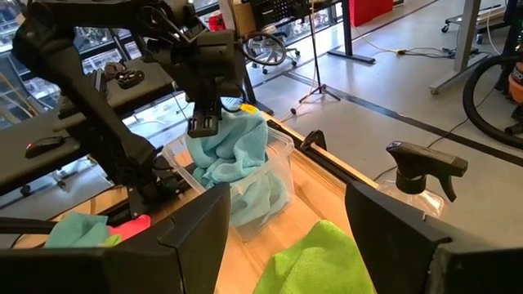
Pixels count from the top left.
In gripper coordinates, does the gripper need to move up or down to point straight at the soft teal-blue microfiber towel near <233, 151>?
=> down
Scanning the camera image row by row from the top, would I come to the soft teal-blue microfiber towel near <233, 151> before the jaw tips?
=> yes
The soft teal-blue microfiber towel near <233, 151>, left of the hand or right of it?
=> left
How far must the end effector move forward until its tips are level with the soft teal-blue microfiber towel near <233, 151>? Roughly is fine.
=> 37 cm
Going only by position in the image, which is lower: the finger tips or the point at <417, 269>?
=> the point at <417, 269>
